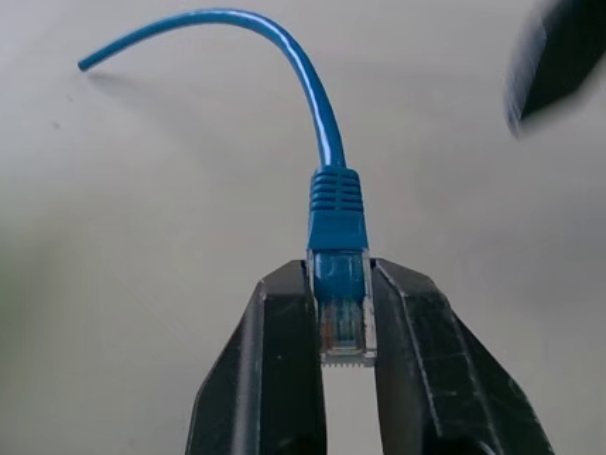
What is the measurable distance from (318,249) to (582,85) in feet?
0.43

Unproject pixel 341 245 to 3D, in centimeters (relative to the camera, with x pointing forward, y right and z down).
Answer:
(9.9, 0.7, 0.3)

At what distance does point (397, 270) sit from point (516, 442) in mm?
35

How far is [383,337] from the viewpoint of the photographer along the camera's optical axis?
84 mm

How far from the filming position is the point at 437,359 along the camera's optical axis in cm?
6.7

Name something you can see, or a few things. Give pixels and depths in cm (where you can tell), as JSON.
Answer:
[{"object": "plug", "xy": [342, 305], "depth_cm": 9.2}, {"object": "cable", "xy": [283, 38]}]

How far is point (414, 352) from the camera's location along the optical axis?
0.226ft

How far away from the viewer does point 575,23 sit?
175 millimetres

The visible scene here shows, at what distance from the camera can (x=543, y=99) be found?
18.2 cm

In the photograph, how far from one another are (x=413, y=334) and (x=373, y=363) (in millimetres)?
20

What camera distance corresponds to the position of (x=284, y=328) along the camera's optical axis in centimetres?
7.2

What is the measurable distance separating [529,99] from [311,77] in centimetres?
8.5

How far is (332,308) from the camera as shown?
92mm

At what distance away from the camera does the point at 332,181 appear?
0.11 m

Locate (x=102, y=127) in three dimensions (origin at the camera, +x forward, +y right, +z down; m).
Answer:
(0.212, -0.076, -0.038)
